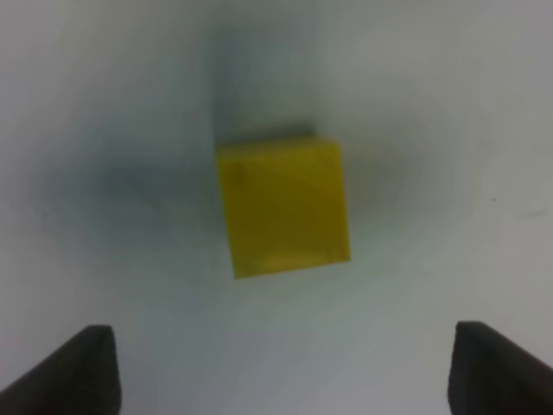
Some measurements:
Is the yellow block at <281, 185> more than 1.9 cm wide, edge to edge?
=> yes
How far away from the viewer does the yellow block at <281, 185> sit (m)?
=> about 0.151 m
